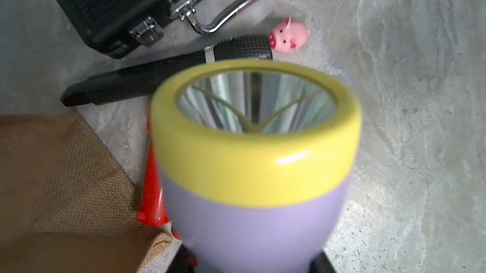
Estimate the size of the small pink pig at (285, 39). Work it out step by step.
True size ~ 4.0 cm
Edge pixels: (275, 50), (302, 23)
Apparent size = sqrt((302 - 275)**2 + (50 - 23)**2) = 38 px
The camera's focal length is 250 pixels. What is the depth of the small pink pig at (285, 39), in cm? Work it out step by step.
Depth = focal length * true size / apparent size = 250 * 4.0 / 38 = 26.3 cm
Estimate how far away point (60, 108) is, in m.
0.289
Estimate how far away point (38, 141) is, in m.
0.207
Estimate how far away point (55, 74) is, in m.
0.292
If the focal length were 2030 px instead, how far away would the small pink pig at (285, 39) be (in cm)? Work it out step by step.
Depth = focal length * true size / apparent size = 2030 * 4.0 / 38 = 213.7 cm
